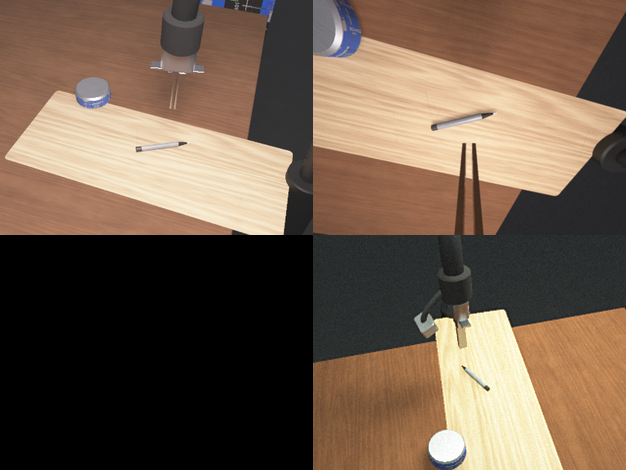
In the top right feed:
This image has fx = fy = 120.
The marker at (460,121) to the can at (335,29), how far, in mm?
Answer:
193 mm.
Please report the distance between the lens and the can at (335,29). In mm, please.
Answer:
141 mm.
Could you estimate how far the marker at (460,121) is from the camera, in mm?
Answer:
211 mm.
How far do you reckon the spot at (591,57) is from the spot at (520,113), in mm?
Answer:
126 mm.
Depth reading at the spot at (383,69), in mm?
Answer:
190 mm.
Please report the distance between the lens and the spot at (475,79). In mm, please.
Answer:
194 mm.
